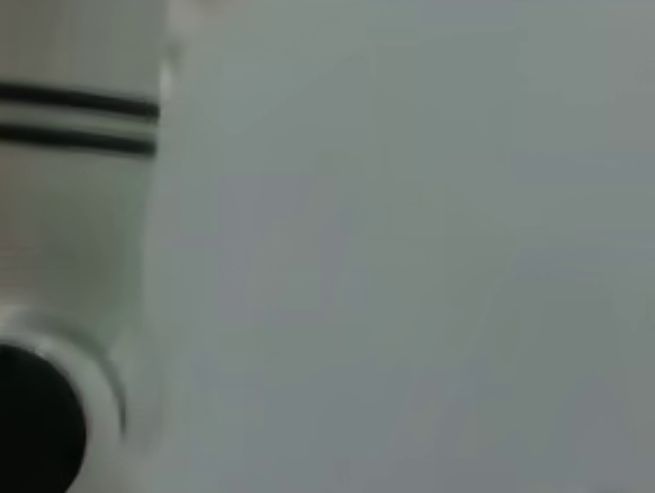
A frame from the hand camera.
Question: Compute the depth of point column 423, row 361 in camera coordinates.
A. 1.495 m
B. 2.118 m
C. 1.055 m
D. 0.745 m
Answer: D

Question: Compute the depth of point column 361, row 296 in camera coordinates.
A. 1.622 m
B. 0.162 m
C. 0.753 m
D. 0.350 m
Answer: C

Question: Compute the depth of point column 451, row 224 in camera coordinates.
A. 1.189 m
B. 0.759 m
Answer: B

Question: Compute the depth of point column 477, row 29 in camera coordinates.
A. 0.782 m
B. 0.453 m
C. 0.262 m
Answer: A

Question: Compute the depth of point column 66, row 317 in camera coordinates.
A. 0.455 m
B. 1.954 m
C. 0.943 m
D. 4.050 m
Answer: A

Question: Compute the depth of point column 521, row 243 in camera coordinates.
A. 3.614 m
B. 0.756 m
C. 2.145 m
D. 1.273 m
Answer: B

